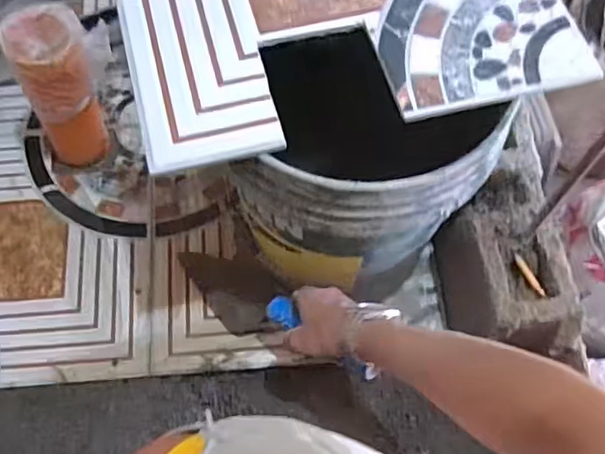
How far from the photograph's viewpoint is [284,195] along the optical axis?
20.32 inches

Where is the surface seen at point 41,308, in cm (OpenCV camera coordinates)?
(-36.5, 11.7, 77.1)

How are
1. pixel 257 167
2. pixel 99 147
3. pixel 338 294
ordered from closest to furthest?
pixel 257 167
pixel 338 294
pixel 99 147

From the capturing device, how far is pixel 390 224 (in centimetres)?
53.1

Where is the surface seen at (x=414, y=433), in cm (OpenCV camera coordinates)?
(14.9, 27.9, 73.8)

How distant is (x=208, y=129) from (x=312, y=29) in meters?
0.14

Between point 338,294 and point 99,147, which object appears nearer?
point 338,294

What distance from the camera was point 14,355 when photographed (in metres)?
0.74

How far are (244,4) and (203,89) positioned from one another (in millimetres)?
102

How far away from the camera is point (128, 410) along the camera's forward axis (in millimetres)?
709

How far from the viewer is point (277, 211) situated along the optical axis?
1.746ft

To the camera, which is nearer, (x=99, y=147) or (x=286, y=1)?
(x=286, y=1)

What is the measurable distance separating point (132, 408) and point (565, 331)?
53.2 centimetres

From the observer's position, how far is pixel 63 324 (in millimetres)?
760

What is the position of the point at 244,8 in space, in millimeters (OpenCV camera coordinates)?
(-55, -198, 552)

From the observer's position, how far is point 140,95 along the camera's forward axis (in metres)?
0.50

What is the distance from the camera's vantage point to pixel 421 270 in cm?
81.0

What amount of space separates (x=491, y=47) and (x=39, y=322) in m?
0.65

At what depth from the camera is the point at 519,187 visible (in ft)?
2.33

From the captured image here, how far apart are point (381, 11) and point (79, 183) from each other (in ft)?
1.75

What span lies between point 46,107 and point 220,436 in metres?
0.56

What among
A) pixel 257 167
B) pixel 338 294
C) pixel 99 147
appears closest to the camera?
pixel 257 167
